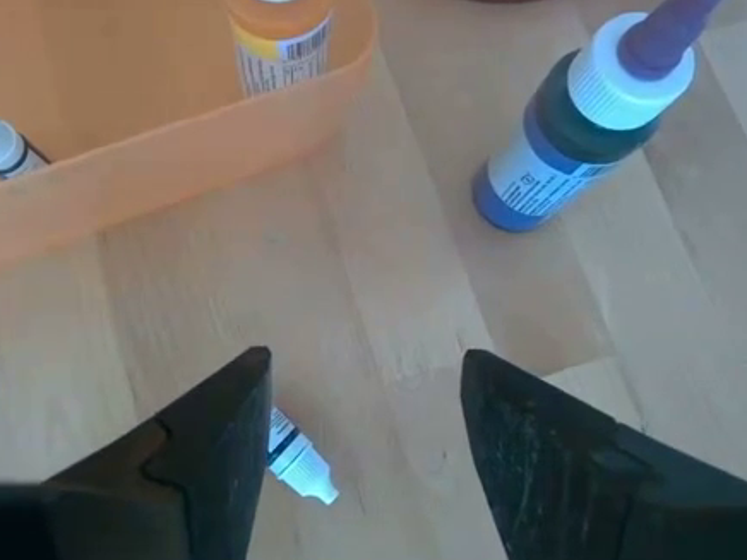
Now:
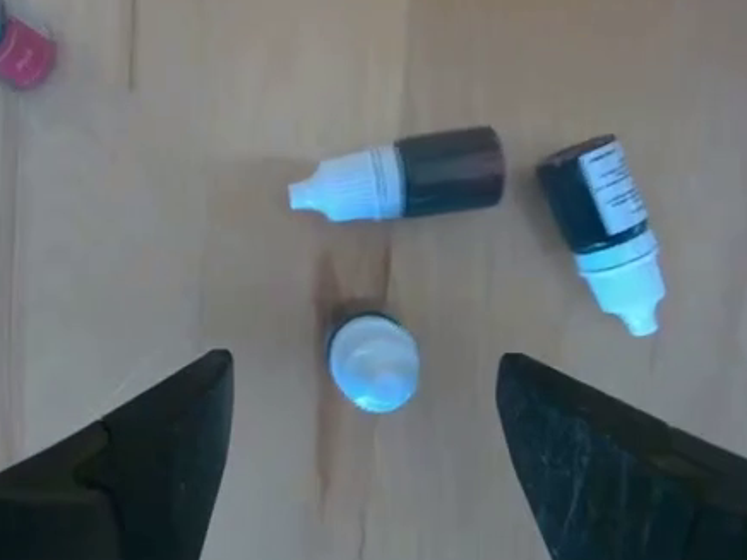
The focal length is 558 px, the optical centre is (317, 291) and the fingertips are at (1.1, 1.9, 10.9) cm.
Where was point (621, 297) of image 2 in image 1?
[305, 482]
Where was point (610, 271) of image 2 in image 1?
[289, 468]
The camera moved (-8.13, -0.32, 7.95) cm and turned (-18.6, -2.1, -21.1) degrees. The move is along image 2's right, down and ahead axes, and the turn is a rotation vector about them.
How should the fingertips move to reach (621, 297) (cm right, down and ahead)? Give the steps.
Same point in image 1: (305, 482)
Lens distortion: small
With the camera's turn undone = (305, 482) rotated by (18.6, 2.1, 21.1) degrees = (293, 285)
Shift in x = 293 - 621 = -328 px
Pixels from centre = 293 - 317 = -24 px
Depth = (focal length × move right - pixels from centre × move ahead) / shift = (558 × (-8.13) - (-24) × 7.95) / (-328) = (-4536.54 - (-190.8)) / (-328) = -4345.74 / (-328) = 13.2 cm
Right of the camera = (x - centre x) × depth / focal length = (621 - 317) × 13.2 / 558 = 7.2 cm
Down from the camera = (y - centre y) × depth / focal length = (297 - 291) × 13.2 / 558 = 0.1 cm
Offset = (right, down, depth) - fingertips = (7.2, 0.1, 13.2) - (1.1, 1.9, 10.9) = (6.1, -1.8, 2.3) cm
Between the fingers? no
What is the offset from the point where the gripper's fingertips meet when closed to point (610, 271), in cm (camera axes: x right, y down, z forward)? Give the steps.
Same point in image 1: (289, 468)
Lens distortion: small
With the camera's turn undone = (289, 468) rotated by (18.6, 2.1, 21.1) degrees = (283, 268)
Shift in x = 283 - 610 = -327 px
Pixels from centre = 283 - 317 = -34 px
Depth = (focal length × move right - pixels from centre × move ahead) / shift = (558 × (-8.13) - (-34) × 7.95) / (-327) = (-4536.54 - (-270.3)) / (-327) = -4266.24 / (-327) = 13.0 cm
Right of the camera = (x - centre x) × depth / focal length = (610 - 317) × 13.0 / 558 = 6.8 cm
Down from the camera = (y - centre y) × depth / focal length = (271 - 291) × 13.0 / 558 = -0.5 cm
Offset = (right, down, depth) - fingertips = (6.8, -0.5, 13.0) - (1.1, 1.9, 10.9) = (5.7, -2.4, 2.1) cm
Between the fingers? no
